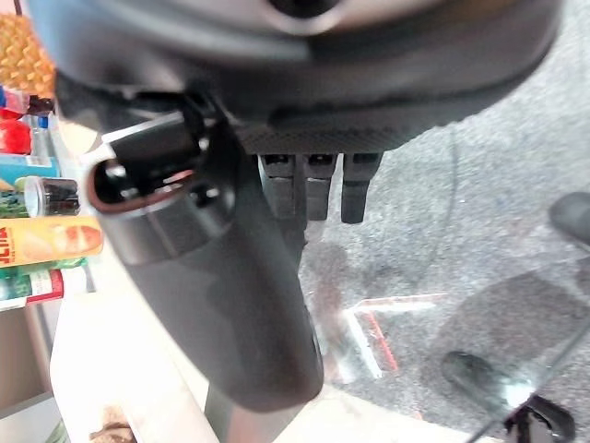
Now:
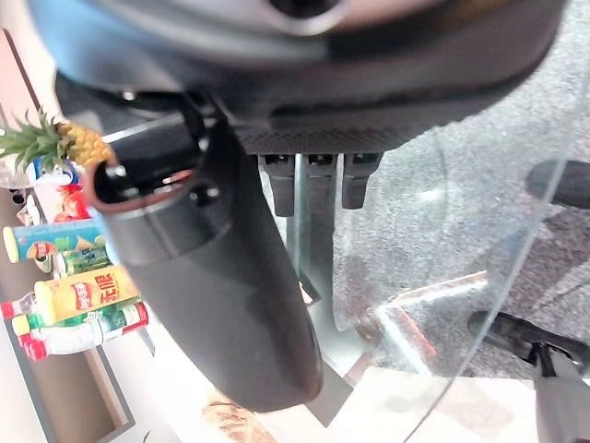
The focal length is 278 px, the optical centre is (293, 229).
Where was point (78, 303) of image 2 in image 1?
out of view
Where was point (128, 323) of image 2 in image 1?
[34, 293]
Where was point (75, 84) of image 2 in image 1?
on the gripper
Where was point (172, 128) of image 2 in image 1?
on the gripper
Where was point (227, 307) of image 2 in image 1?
moved
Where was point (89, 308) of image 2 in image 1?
out of view
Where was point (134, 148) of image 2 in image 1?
on the gripper
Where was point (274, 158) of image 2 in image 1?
on the gripper
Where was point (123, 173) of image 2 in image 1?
on the gripper
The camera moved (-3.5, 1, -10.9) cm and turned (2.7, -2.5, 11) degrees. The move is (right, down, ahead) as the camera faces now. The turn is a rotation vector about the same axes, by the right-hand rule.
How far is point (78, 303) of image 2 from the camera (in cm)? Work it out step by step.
Match in image 1: out of view, so can't triangulate
Estimated depth ≈ 46.4 cm
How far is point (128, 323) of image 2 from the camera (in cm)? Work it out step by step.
Match in image 1: (34, 293)
Lens distortion: small
Without the rotation = (34, 293) rotated by (-2.7, 2.5, -11) degrees = (69, 351)
Parallax in x = 69 - 128 = -59 px
Pixels from centre = 69 - 293 = -224 px
Depth = (focal length · move right - pixels from centre · move ahead) / parallax = (278 · (-3.5) - (-224) · (-10.9)) / (-59) = (-973 - 2441.6) / (-59) = -3414.6 / (-59) = 57.9 cm
